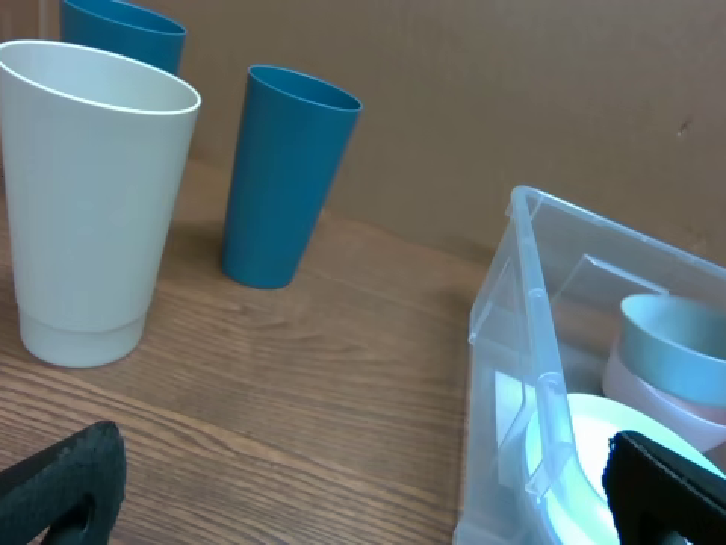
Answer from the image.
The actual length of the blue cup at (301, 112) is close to 18.0 cm.
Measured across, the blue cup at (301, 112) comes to 7.4 cm.
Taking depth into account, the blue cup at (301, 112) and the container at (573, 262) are 30.5 cm apart.
